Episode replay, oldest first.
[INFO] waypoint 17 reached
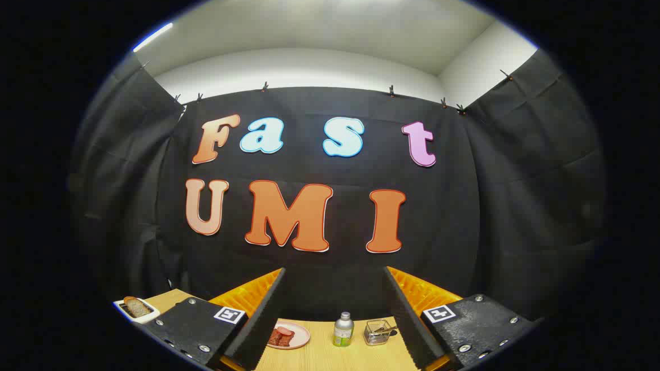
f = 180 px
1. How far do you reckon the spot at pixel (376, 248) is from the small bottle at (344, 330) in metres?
0.413
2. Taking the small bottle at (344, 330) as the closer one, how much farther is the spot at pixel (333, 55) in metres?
1.136
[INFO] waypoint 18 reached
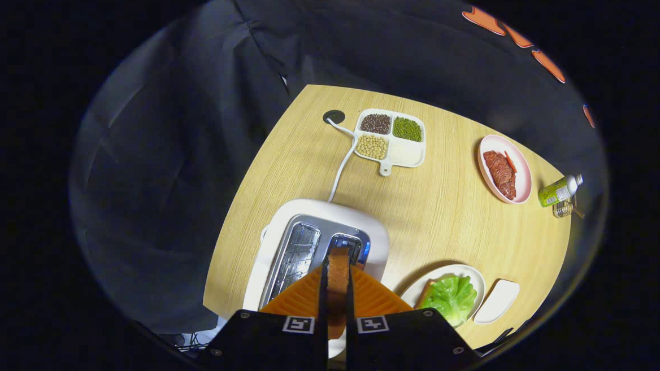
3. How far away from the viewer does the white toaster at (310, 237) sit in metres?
0.175
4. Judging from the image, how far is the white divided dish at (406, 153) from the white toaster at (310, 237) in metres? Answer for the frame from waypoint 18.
0.287
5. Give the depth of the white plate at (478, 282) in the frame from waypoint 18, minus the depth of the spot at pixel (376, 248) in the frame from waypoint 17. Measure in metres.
-0.493
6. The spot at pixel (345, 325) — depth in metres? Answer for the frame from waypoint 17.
0.373
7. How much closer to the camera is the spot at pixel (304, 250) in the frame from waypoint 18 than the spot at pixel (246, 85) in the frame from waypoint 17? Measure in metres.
1.134
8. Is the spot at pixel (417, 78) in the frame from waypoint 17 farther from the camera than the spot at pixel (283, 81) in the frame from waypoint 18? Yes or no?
yes
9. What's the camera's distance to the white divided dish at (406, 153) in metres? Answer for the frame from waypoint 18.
0.356
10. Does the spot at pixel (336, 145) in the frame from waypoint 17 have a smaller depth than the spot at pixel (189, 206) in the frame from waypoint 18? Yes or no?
no
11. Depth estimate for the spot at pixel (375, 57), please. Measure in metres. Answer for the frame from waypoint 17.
1.535
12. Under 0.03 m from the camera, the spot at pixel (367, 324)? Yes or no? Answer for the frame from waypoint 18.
no
